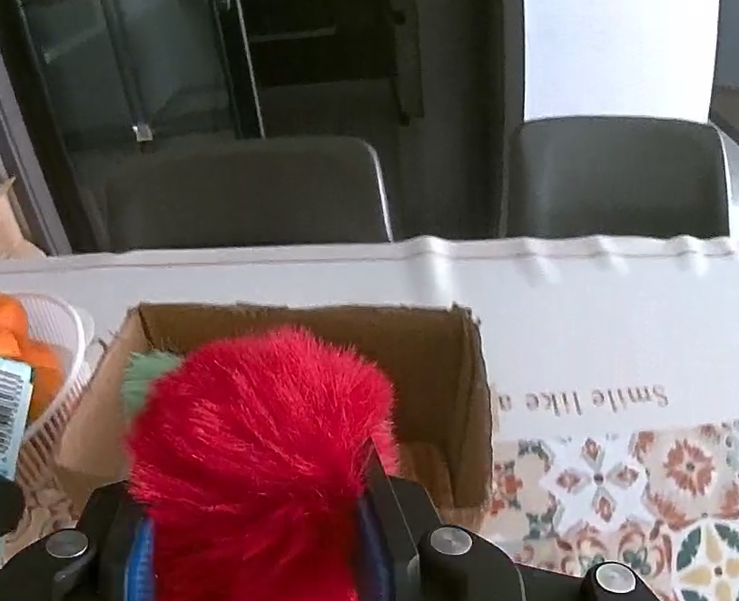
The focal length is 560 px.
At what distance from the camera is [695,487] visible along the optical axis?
0.395m

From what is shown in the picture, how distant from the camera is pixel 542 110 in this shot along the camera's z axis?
54.70 inches

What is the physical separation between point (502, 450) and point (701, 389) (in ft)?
0.727

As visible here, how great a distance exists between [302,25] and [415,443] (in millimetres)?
2594

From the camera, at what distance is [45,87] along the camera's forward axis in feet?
4.666

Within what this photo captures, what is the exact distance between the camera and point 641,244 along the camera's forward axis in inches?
25.72

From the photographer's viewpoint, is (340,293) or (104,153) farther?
(104,153)

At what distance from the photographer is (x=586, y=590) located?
7.2 cm

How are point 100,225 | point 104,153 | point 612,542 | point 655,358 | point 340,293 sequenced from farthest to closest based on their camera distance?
point 100,225 → point 104,153 → point 340,293 → point 655,358 → point 612,542

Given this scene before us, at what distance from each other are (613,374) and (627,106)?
1166 millimetres

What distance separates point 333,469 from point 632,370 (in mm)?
484

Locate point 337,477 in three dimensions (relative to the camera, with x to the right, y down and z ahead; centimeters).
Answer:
(-0.5, 3.1, 9.5)

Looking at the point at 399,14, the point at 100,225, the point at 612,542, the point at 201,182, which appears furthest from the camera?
the point at 100,225

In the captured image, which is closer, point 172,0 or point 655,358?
point 655,358

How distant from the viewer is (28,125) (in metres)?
1.487

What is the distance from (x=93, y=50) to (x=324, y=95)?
4.351 feet

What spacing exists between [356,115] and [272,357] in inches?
100.95

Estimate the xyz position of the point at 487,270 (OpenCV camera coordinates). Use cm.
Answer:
(13.5, -3.3, 63.2)

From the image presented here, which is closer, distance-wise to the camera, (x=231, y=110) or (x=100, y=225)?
(x=231, y=110)

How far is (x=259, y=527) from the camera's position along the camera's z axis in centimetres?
9.1

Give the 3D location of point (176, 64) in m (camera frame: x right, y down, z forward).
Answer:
(-0.523, -0.672, 1.415)

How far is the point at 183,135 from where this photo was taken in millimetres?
1560

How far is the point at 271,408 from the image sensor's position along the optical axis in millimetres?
100
